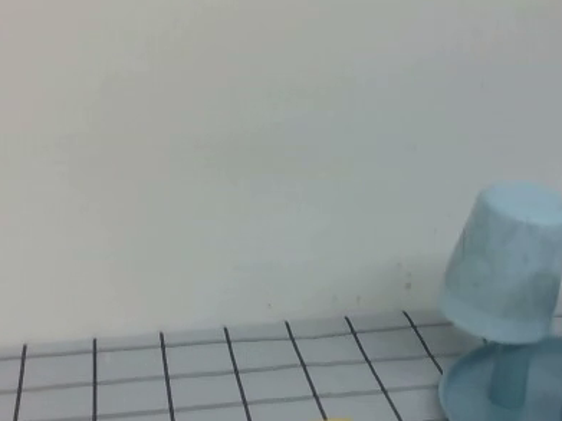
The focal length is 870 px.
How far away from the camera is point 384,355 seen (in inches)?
23.13

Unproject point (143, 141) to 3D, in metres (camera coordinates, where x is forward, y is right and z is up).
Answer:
(0.555, -0.086, 0.043)

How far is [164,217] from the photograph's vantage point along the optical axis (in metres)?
0.577

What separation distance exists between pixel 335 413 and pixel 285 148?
17.5 centimetres

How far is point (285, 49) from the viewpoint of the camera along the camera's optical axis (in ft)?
1.815

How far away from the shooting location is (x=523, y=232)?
47.2cm

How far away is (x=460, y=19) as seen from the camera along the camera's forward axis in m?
0.572

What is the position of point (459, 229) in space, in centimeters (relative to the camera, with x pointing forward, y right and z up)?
(63.2, 12.9, -1.4)

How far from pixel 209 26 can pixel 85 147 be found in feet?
0.349

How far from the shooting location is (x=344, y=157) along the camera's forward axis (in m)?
0.590

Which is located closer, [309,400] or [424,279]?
[309,400]

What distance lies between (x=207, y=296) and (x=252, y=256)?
0.042 metres

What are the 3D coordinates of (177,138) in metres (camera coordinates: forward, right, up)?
(0.560, -0.065, 0.045)

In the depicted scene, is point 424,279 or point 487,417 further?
point 424,279

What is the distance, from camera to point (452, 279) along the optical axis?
515 millimetres

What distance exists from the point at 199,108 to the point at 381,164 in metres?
0.132

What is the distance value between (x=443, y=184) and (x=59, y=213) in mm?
261

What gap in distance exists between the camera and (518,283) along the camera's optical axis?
18.90 inches

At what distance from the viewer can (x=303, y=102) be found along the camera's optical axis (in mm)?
569

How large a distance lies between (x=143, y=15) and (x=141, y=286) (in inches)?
7.04
